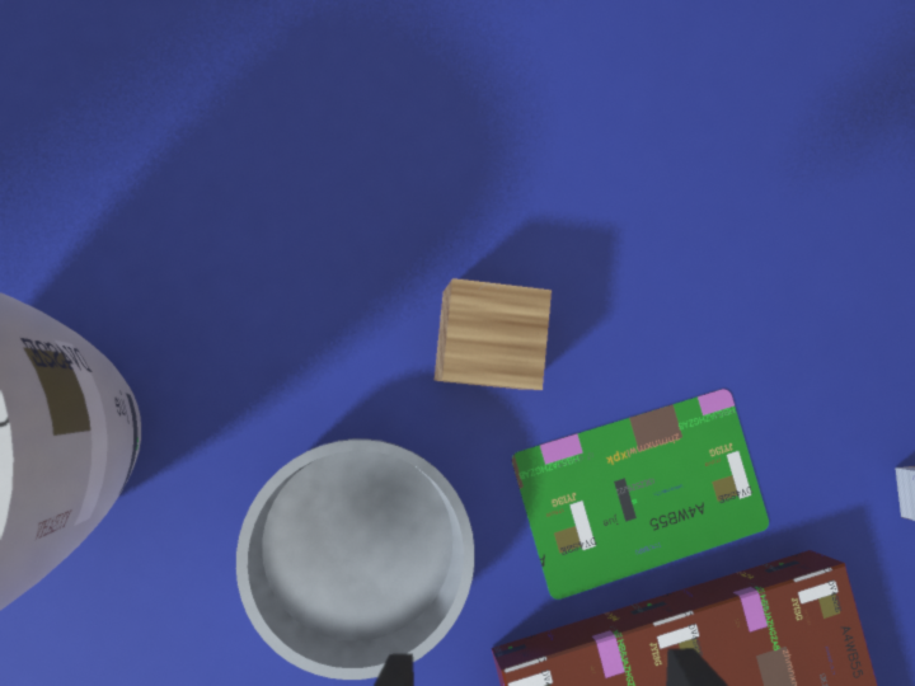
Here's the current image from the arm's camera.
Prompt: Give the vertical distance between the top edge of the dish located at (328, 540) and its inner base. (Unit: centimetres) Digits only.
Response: 2.0

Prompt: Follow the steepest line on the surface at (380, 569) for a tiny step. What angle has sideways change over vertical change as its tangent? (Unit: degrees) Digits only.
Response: 90

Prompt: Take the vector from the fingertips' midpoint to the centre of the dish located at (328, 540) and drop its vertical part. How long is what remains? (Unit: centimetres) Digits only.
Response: 3.1

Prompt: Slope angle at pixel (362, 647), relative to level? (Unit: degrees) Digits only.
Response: 84

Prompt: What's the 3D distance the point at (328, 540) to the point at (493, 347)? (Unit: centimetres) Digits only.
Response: 8.6

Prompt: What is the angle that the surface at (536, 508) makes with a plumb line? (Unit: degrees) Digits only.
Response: 90

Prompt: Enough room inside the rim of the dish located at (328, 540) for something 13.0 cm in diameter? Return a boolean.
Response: false

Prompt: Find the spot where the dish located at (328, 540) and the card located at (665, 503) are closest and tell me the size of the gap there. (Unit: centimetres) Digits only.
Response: 2.4

